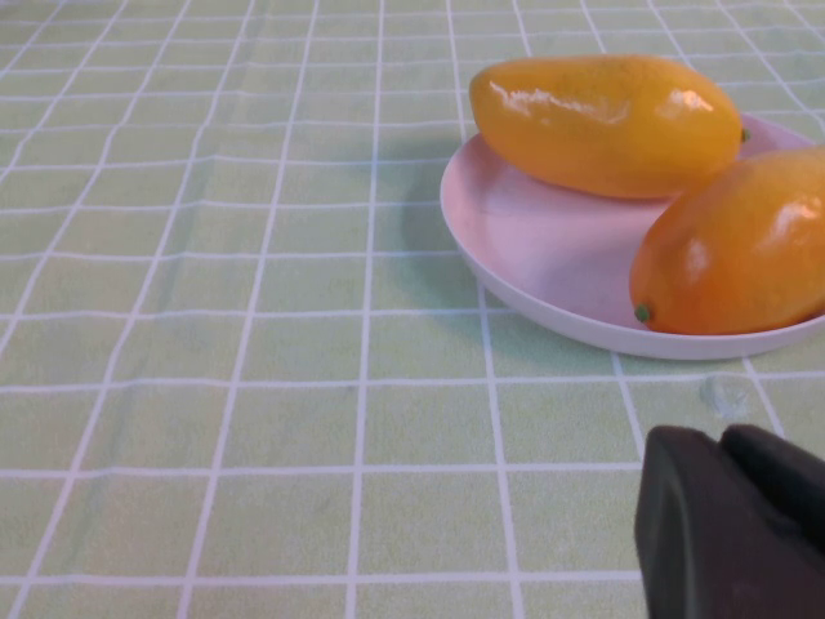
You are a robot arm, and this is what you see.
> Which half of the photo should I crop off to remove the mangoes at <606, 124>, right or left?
Right.
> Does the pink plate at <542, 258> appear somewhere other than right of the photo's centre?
No.
